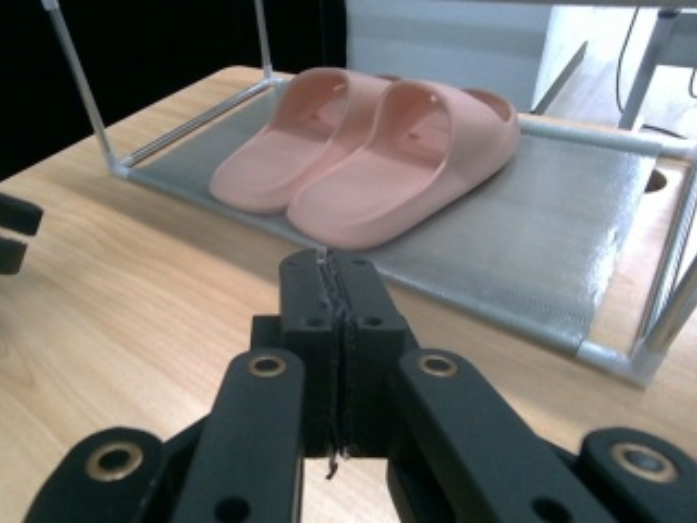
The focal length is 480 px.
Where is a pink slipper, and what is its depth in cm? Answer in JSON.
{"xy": [316, 129], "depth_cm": 45.8}
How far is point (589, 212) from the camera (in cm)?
35.9
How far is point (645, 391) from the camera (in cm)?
25.0
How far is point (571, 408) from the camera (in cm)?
24.8
